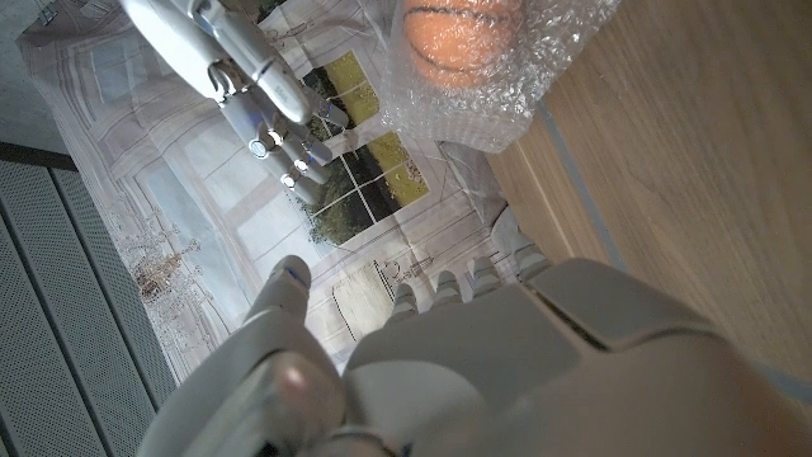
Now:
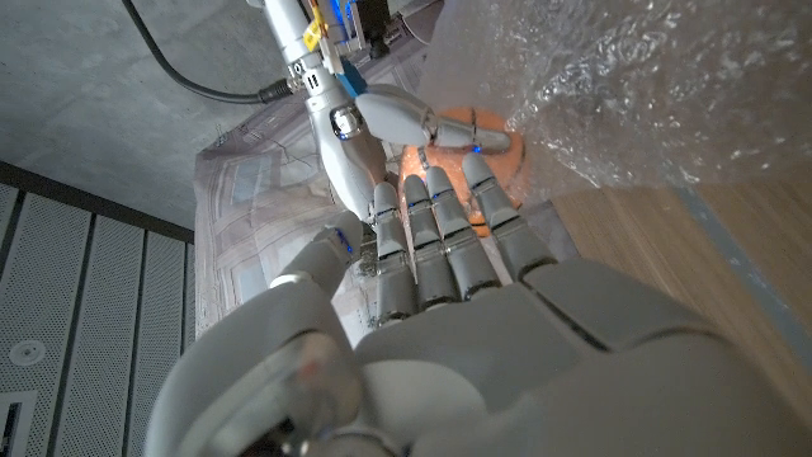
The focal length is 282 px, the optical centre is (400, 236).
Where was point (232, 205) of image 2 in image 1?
[105, 103]
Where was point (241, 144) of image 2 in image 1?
[82, 20]
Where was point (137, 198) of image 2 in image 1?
out of view
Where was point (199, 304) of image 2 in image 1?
[108, 219]
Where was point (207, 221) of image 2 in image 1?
[77, 127]
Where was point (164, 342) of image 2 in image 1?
[72, 279]
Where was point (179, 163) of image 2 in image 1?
out of view
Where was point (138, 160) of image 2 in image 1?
out of view
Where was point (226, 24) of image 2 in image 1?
out of view
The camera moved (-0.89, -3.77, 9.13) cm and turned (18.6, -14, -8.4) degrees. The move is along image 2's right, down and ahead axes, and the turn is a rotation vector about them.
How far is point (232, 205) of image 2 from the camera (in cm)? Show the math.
In image 1: (105, 103)
Lens distortion: small, but non-square pixels can throw off triangulation
Estimated depth: about 74.2 cm
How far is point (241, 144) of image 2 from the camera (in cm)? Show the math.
In image 1: (82, 20)
Lens distortion: small, but non-square pixels can throw off triangulation
Estimated depth: about 91.9 cm
